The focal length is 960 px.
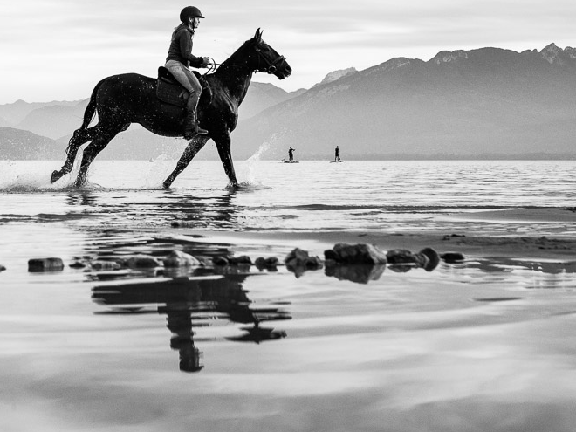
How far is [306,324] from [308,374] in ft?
4.56

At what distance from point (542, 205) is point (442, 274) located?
1169 centimetres

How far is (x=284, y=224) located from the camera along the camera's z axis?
1360 cm

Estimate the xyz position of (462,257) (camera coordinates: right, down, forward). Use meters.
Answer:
(1.64, 0.39, 9.56)

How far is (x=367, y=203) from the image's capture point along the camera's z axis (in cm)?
1937

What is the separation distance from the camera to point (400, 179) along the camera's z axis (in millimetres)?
39529

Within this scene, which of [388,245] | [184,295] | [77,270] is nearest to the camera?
[184,295]

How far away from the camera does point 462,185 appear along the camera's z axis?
31256mm

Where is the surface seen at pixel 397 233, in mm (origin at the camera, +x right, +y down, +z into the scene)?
(1326, 206, 12248)

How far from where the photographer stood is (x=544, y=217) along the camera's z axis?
15775 mm

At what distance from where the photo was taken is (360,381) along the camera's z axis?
4053mm

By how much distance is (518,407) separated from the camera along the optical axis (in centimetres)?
369

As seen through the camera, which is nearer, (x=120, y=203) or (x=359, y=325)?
(x=359, y=325)

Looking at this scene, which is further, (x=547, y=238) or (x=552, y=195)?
(x=552, y=195)

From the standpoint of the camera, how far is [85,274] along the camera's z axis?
7.70 m

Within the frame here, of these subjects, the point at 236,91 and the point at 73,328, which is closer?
the point at 73,328

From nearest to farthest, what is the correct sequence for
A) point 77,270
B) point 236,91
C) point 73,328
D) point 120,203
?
point 73,328, point 77,270, point 120,203, point 236,91

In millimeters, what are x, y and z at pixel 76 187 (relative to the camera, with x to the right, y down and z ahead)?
(-5245, -701, 23526)

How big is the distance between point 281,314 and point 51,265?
9.12 ft

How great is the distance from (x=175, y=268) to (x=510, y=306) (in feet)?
9.30

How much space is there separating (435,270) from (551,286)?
129 cm

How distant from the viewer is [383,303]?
649 cm

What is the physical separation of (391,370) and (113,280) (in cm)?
355
